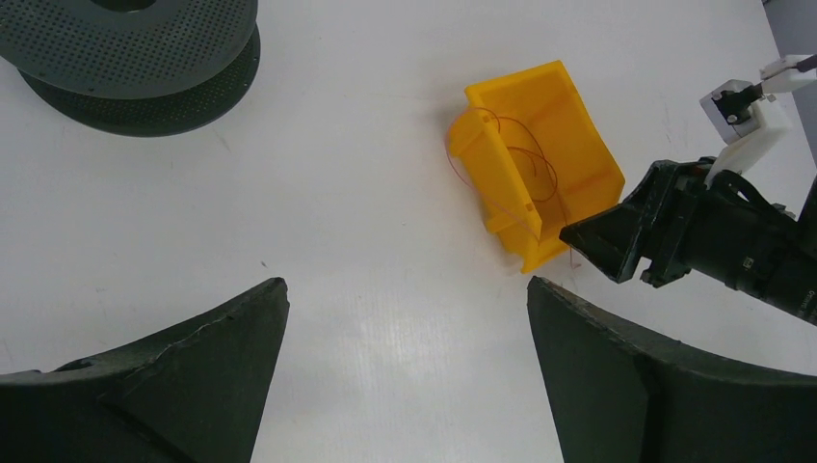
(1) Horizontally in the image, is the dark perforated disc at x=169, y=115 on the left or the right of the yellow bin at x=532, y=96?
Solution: Left.
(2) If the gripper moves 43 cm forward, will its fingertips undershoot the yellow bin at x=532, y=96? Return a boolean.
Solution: False
